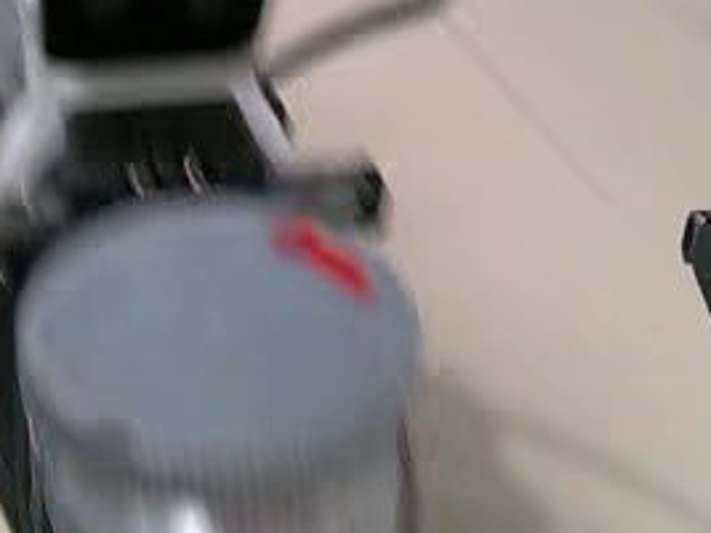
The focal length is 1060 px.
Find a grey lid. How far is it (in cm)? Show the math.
Pixel: (201, 350)
Endpoints: (19, 341), (419, 341)
Span in pixels = 419 - 19 = 400 px
True span ≈ 4.6 cm
Distance = focal length × true span / span in pixels = 1060 × 4.6 / 400 = 12.2 cm
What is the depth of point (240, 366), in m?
0.12
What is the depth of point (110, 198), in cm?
18.0
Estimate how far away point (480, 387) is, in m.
0.40
